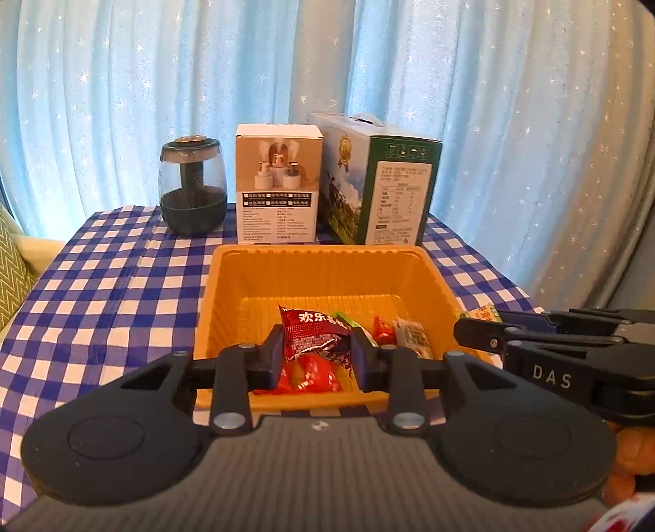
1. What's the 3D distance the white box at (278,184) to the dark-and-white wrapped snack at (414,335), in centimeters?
29.8 cm
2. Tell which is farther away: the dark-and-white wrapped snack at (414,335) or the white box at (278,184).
the white box
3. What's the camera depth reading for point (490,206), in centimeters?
78.9 cm
